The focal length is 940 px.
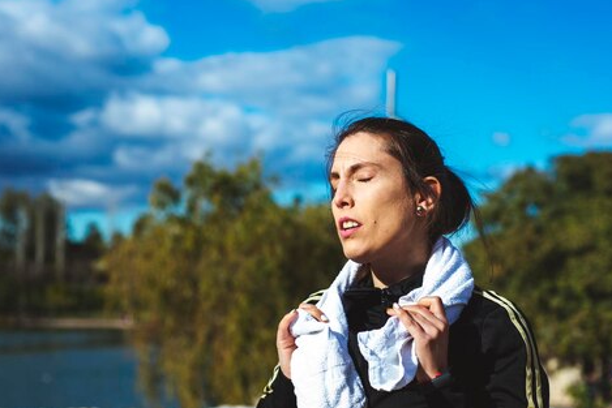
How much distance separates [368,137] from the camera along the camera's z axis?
6.13 ft

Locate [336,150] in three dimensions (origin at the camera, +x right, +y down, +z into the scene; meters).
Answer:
(0.06, -0.11, 1.92)

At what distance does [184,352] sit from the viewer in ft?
38.1

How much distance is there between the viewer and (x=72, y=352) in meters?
32.1

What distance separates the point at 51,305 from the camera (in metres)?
56.6

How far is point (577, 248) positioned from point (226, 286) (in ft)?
32.3

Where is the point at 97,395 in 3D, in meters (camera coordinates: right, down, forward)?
(-4.25, 3.91, 19.17)

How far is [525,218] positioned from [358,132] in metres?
24.3

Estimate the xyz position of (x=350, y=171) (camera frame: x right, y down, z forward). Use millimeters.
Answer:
(87, -64, 1836)

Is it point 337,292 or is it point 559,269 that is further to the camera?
point 559,269

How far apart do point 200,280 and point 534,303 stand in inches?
423

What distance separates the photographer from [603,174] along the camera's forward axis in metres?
27.7

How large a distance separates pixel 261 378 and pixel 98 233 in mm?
60719

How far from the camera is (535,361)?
1.72m

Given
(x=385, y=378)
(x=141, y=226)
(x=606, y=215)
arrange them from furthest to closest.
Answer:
(x=606, y=215), (x=141, y=226), (x=385, y=378)

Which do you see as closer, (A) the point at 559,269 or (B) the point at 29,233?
(A) the point at 559,269

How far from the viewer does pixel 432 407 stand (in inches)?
67.1

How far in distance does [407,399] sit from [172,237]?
10123 millimetres

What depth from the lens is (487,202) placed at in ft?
79.0

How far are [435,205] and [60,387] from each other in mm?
20301

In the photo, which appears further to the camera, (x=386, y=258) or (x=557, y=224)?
(x=557, y=224)

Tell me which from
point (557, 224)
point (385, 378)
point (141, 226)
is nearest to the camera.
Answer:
point (385, 378)

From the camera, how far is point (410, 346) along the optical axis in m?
1.69
